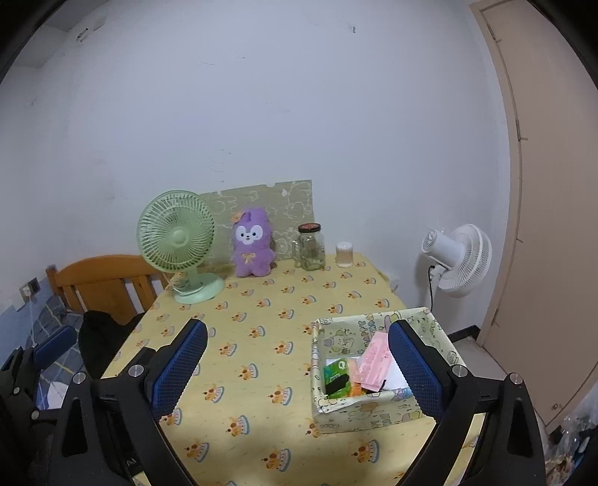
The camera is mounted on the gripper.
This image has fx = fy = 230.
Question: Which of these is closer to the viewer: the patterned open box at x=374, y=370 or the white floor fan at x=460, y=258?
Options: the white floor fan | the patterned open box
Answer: the patterned open box

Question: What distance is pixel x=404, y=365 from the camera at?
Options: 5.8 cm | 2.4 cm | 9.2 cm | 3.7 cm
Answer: 9.2 cm

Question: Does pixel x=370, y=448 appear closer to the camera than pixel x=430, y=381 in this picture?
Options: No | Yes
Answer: No

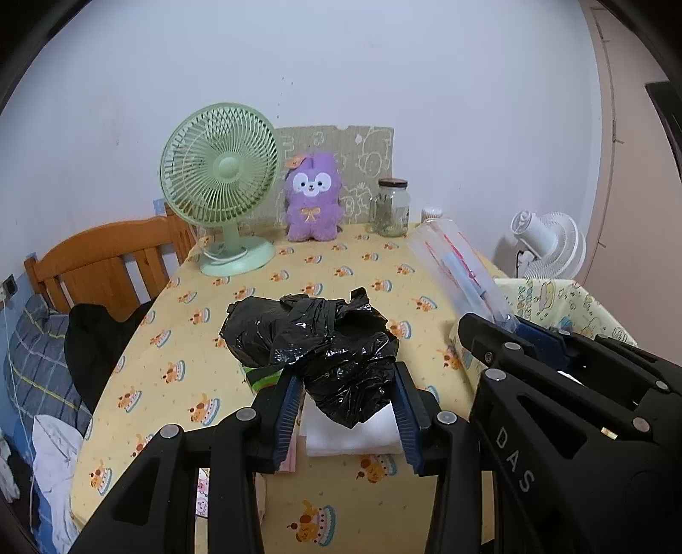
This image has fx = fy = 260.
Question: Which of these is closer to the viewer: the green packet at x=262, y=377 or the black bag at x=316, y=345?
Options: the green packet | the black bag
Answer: the black bag

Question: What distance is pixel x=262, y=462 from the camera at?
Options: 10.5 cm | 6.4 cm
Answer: 6.4 cm

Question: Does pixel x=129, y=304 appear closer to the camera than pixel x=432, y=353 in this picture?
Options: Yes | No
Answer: No

